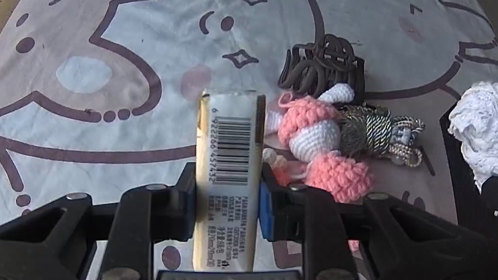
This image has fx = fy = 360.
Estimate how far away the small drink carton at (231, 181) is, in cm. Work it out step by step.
Actual size ≈ 2.3 cm
Edge pixels: (196, 180), (259, 182)
Size in the image = √((259 - 196)² + (182 - 180)²) = 63 px
Depth = focal length × actual size / size in the image = 360 × 2.3 / 63 = 13.1 cm
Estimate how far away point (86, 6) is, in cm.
41.6
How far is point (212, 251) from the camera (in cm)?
12.8
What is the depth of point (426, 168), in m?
0.326
